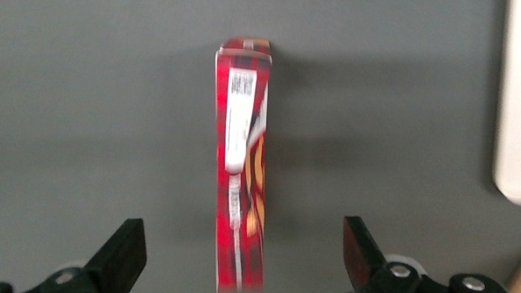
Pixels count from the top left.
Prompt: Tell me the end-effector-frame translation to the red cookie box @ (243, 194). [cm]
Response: left: 0.5, then down: 3.1, then forward: 10.1

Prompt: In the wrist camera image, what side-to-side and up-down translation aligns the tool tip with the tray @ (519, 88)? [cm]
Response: right: 27.7, then up: 4.4

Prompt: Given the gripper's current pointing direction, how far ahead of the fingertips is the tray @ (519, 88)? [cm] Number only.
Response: 19.6

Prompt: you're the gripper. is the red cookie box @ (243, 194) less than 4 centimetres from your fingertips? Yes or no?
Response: no

